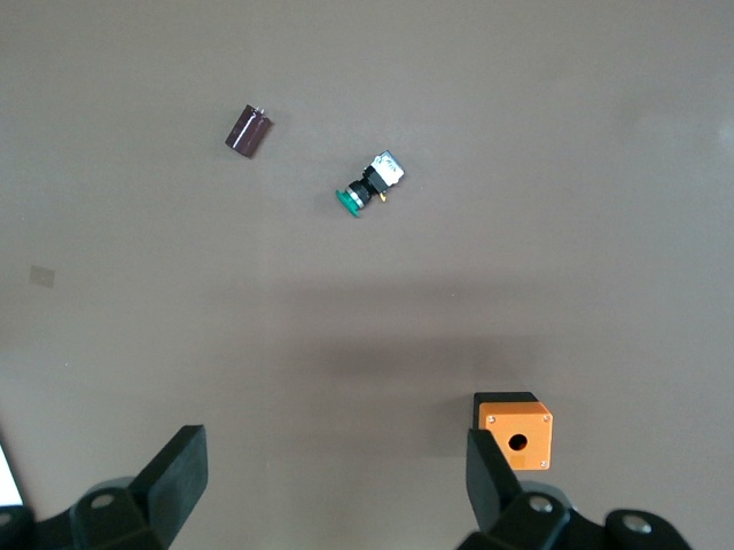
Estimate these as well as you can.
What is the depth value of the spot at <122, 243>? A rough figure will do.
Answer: 54 cm.
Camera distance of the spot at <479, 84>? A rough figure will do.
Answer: 51 cm.
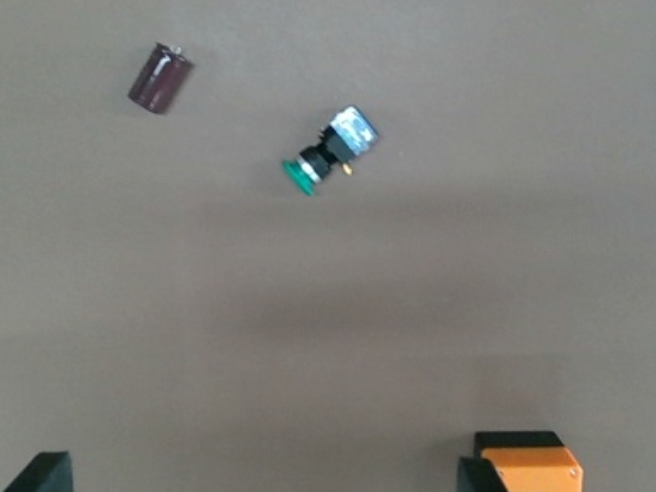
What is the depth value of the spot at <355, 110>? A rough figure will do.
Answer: 53 cm.
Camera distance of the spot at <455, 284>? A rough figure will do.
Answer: 58 cm.
